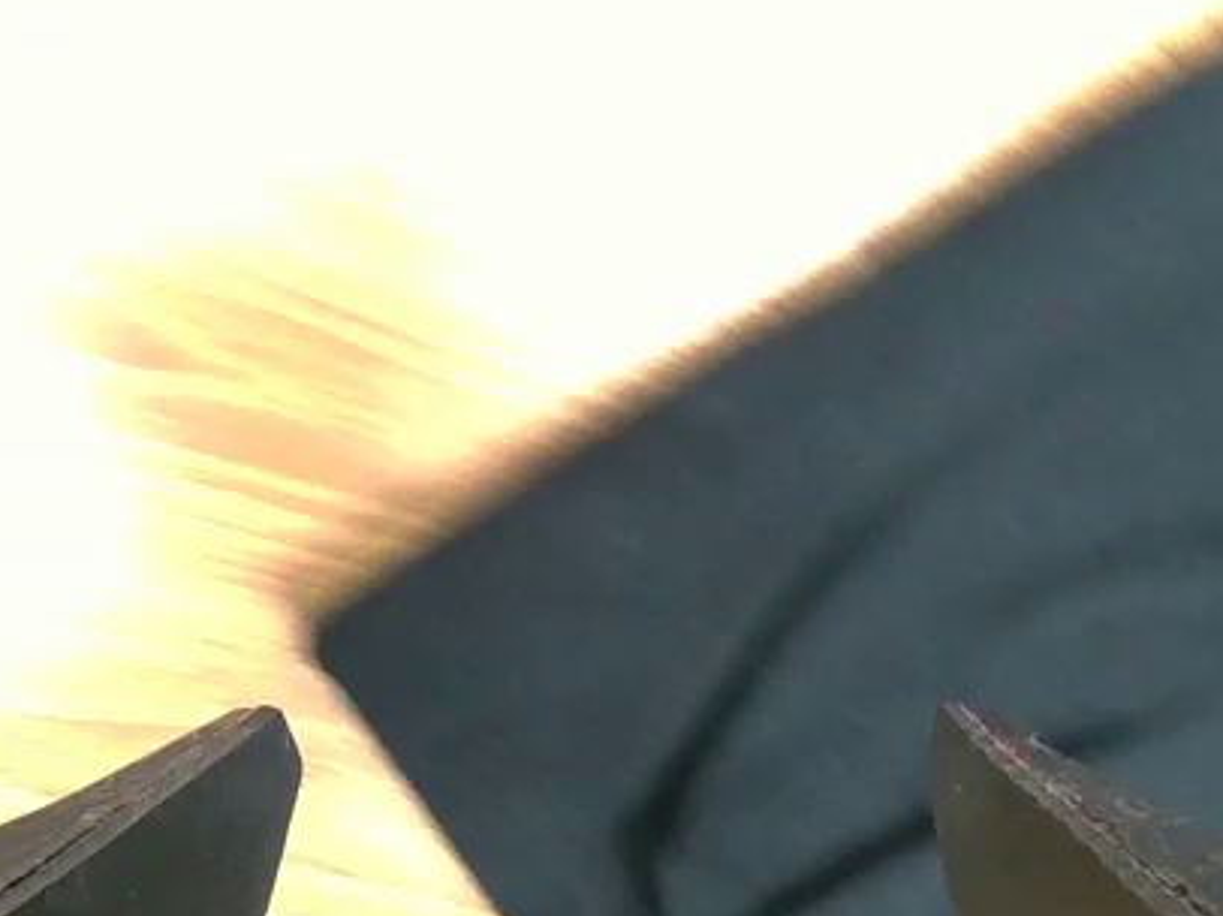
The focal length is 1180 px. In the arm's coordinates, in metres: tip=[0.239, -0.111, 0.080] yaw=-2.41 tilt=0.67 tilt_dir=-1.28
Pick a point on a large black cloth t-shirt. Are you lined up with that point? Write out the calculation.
Large black cloth t-shirt: pixel (1200, 468)
Where the gripper would land, going straight down: (499, 587)
Offset right in the picture ≈ 0.154 m
Offset up in the picture ≈ 0.011 m
Picture right, in the arm's axes = (cos(yaw), sin(yaw)) = (cos(-2.41), sin(-2.41)) = (-0.744, -0.668)
Picture up, in the arm's axes = (-sin(yaw), cos(yaw)) = (0.668, -0.744)
Move = offset right × picture right + offset up × picture up = 0.154 × (-0.744, -0.668) + 0.011 × (0.668, -0.744) = (-0.107, -0.111) m
Target = tip + move = (0.239, -0.111) + (-0.107, -0.111) = (0.132, -0.222) m
Length of the move = √((-0.107)² + (-0.111)²) = 0.154 m
Lined up (within 0.02 m)? 0.154 ≥ 0.02, so no
